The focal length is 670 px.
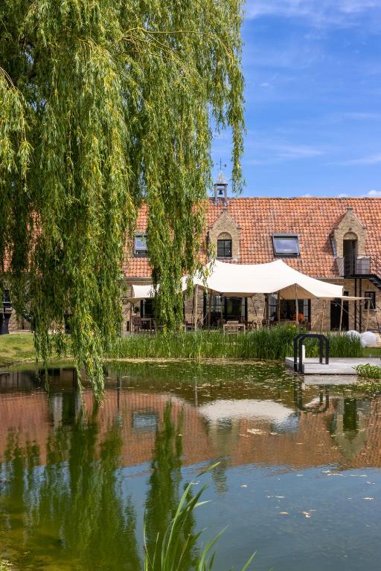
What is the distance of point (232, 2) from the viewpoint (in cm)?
1227

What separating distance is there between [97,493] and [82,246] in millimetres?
2791

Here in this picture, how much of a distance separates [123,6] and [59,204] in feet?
11.1

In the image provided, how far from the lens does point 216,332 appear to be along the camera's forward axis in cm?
2259

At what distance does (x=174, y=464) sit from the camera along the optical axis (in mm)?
8719

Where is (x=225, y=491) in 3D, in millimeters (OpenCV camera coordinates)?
(400, 2327, 7633)

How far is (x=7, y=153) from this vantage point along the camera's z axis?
733cm

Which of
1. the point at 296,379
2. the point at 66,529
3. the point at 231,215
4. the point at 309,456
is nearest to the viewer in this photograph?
the point at 66,529

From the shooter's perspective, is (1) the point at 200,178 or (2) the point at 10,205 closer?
(2) the point at 10,205

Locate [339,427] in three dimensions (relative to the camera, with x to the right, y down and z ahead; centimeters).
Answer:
(241, 231, 1092)

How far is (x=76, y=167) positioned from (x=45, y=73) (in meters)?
1.23

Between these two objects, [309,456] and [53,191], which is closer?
[53,191]

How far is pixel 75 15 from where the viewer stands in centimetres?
791

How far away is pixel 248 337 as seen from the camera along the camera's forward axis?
72.2 feet

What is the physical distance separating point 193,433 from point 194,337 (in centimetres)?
1119

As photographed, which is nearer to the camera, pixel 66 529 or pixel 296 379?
pixel 66 529

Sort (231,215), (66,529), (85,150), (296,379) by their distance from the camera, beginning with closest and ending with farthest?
(66,529) < (85,150) < (296,379) < (231,215)

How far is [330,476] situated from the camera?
320 inches

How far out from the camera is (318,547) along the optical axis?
603 cm

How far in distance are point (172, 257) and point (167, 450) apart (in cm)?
277

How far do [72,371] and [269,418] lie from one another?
8875 millimetres

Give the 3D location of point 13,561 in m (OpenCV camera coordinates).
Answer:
(-1.50, 2.35, 5.74)

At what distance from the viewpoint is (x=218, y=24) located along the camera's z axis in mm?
11430
